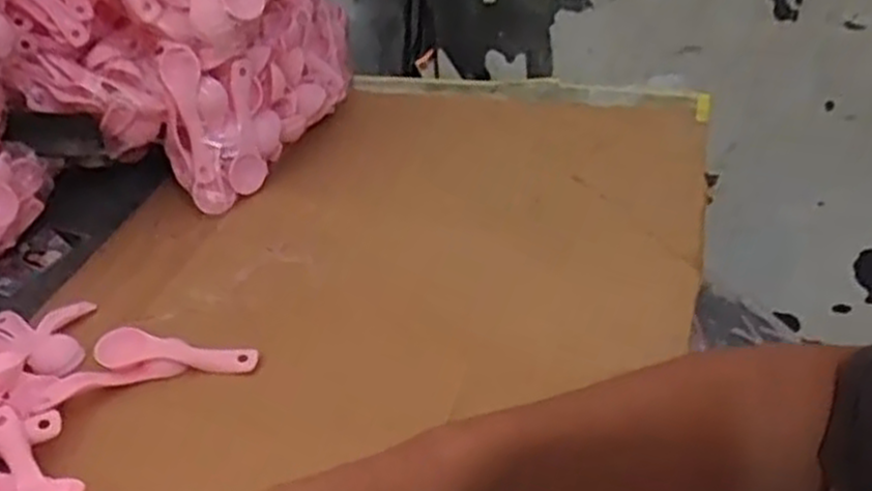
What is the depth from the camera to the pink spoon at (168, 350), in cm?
57.7
